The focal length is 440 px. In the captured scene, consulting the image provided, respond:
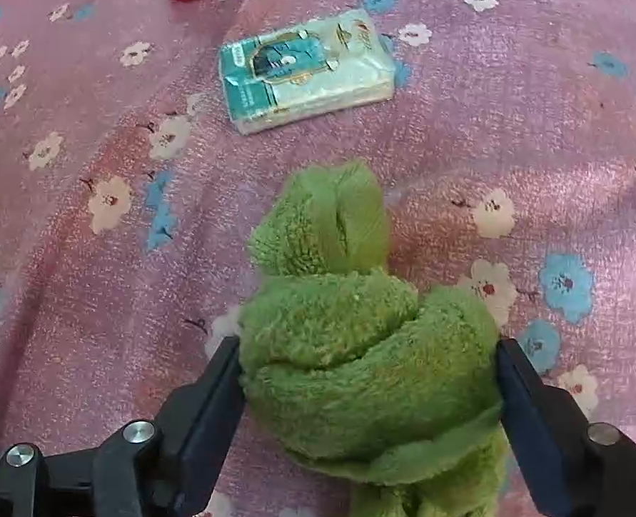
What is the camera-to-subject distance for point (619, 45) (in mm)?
202

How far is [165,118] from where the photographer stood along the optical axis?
0.675 ft

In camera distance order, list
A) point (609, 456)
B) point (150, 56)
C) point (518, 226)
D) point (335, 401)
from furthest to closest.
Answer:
point (150, 56) → point (518, 226) → point (335, 401) → point (609, 456)

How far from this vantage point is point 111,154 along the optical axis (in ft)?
0.654

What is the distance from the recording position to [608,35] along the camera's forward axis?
207 millimetres

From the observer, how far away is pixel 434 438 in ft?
0.309

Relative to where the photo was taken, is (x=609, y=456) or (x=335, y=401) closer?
(x=609, y=456)

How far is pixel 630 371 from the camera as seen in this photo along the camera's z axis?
0.426 ft

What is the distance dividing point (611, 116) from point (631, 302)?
0.336 ft

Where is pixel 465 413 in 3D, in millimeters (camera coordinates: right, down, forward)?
(34, 37, 95)

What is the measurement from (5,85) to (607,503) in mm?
385

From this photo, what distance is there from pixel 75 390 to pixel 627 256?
0.748 ft

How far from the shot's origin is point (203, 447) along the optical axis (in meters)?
0.081

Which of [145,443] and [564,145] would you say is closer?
[145,443]

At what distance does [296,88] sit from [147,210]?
84 millimetres

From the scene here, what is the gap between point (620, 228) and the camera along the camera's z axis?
0.151 meters

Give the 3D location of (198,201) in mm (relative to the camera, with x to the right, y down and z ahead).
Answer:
(-50, -23, 176)

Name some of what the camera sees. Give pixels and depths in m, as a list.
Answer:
- crumpled green cloth (369,365): 0.094 m
- teal tissue pack (305,73): 0.182 m
